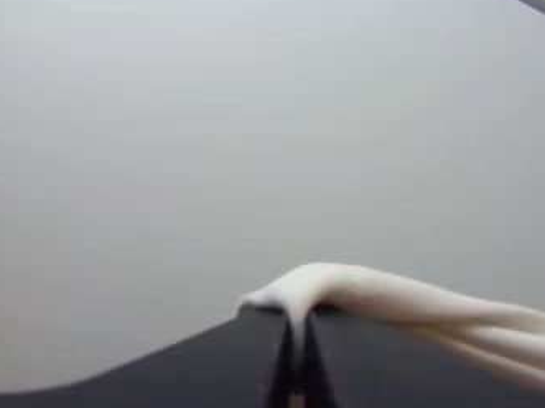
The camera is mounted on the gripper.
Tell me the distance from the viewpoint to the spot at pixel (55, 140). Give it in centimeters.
approximately 78.3 cm

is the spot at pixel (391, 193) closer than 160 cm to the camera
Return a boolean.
true

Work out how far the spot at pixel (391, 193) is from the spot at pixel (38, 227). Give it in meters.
approximately 0.520 m

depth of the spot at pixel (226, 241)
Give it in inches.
approximately 31.6 in

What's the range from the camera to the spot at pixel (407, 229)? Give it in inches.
approximately 33.0 in

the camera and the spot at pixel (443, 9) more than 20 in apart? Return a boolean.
true

